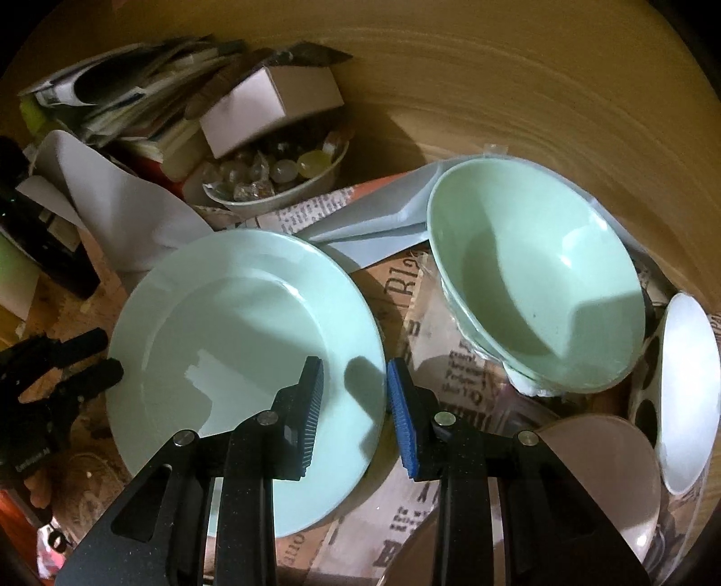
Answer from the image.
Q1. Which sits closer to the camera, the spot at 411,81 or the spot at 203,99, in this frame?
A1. The spot at 203,99.

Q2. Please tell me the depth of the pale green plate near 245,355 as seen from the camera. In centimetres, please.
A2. 14.8 centimeters.

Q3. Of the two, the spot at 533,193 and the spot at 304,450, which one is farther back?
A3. The spot at 533,193.

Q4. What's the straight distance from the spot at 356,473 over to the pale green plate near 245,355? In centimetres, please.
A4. 8.8 centimeters.

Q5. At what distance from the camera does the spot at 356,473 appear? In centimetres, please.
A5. 10.4 centimeters.

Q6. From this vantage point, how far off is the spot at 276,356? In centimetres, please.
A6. 14.7 centimeters.

